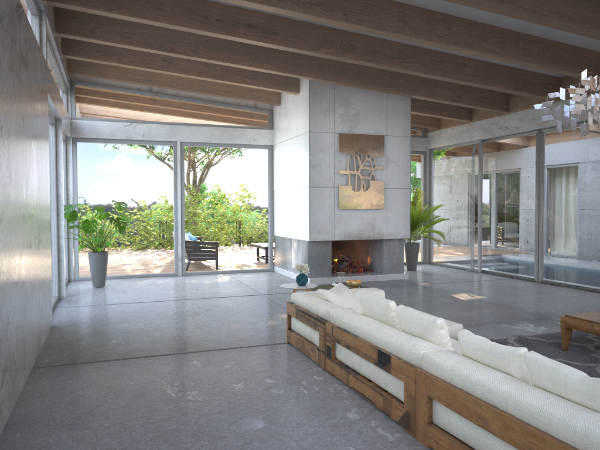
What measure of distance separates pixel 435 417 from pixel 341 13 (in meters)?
4.67

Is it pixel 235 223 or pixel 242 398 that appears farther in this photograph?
pixel 235 223

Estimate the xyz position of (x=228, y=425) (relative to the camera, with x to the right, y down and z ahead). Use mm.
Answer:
(-450, 1256, 3261)

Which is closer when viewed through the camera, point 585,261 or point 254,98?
point 585,261

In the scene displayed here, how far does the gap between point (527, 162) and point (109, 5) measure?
24.4ft

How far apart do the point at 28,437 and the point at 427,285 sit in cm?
705

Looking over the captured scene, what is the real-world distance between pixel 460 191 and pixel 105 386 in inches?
357

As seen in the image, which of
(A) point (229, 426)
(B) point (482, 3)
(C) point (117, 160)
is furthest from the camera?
(C) point (117, 160)

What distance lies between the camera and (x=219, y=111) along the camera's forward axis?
10641 mm

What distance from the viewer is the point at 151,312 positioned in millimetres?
6812

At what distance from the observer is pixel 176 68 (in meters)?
8.69

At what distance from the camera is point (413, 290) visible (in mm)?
8454

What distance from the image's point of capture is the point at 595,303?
7.28 metres

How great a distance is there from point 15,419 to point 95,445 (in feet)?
2.46

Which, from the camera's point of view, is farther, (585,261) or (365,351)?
(585,261)

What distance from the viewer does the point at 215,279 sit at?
9.83 metres

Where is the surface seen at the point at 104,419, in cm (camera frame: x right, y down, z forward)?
(-127, 126, 336)

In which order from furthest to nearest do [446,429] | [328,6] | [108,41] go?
1. [108,41]
2. [328,6]
3. [446,429]

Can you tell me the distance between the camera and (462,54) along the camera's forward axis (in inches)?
310

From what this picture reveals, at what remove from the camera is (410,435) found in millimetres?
3102

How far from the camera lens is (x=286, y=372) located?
4285 mm

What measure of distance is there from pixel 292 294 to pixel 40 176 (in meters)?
2.78

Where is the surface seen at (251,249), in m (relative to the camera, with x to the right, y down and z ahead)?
(-1.03, 0.53, 10.97)
